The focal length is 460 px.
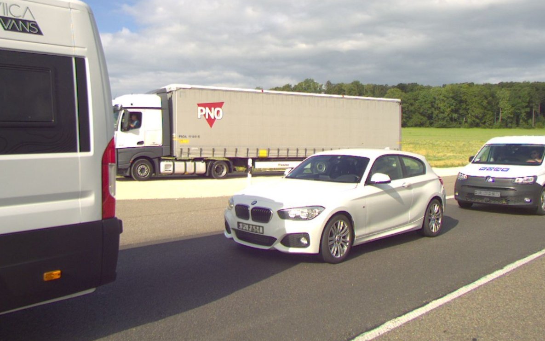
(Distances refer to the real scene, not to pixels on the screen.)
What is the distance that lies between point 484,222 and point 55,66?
8688mm

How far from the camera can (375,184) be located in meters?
6.65

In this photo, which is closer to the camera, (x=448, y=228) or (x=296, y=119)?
(x=448, y=228)

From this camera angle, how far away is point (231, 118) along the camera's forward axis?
2101 centimetres

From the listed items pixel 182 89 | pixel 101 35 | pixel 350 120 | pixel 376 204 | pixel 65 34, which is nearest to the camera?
pixel 65 34

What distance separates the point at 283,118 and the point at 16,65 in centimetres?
1990

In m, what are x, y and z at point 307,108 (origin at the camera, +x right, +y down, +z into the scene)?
(1.74, -3.03, 23.25)

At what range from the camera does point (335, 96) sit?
24.2m

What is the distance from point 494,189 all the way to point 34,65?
10.3 m

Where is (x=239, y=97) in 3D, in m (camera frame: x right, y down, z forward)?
(-1.55, -3.29, 21.18)

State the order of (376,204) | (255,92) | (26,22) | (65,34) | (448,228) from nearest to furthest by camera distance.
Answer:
(26,22) < (65,34) < (376,204) < (448,228) < (255,92)

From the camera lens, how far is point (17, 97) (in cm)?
287

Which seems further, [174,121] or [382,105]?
[382,105]

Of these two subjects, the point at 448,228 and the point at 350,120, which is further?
the point at 350,120

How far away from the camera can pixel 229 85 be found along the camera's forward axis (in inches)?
824

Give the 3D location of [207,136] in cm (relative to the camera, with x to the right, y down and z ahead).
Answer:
(-297, -147, 2039)

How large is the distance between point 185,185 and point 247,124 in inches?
221

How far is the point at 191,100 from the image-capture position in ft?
65.3

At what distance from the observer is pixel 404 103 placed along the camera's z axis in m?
26.7

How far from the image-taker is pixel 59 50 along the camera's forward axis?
119 inches

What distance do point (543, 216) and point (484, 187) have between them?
1.22m

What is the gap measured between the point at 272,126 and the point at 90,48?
19.1m

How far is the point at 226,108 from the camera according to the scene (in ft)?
68.3
